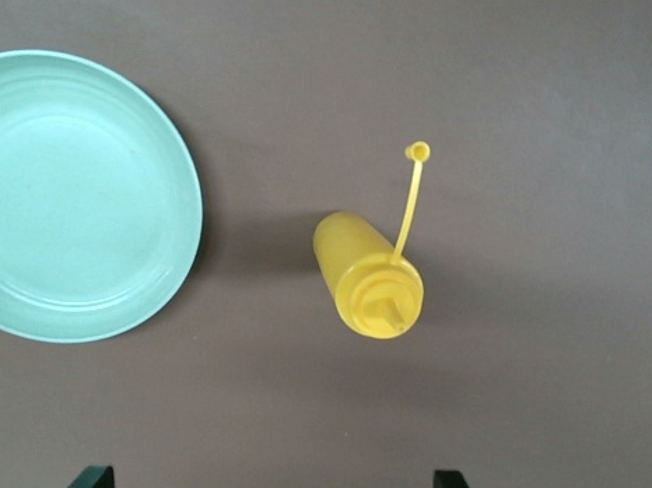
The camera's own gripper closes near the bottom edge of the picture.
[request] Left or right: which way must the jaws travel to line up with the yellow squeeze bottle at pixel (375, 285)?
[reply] right
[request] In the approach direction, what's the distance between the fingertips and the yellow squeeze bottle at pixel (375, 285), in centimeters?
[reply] 11.7
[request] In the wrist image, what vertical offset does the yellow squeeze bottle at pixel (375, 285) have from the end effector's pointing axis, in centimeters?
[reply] 4.6 up
